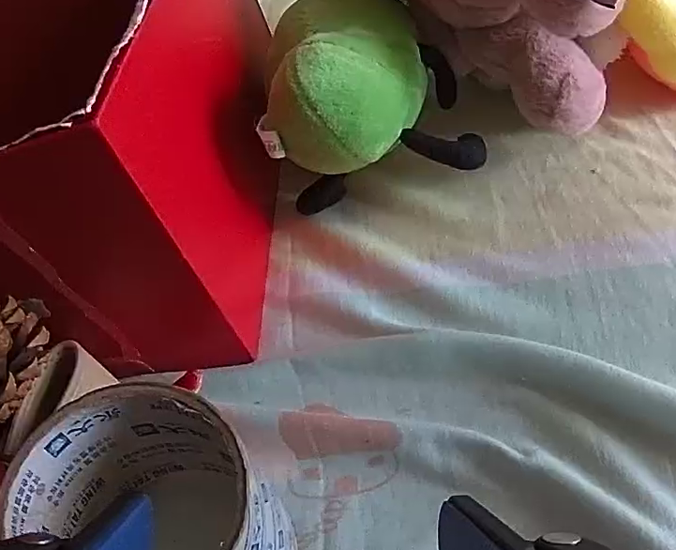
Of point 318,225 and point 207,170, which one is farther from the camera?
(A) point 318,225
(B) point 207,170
A
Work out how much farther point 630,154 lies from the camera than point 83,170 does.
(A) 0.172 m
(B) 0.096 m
B
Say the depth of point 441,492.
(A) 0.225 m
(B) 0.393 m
A
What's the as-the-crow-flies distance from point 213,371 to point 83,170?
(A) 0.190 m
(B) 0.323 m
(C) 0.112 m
C
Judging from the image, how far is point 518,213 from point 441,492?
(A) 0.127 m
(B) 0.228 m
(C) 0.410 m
A
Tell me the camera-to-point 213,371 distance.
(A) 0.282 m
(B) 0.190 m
A
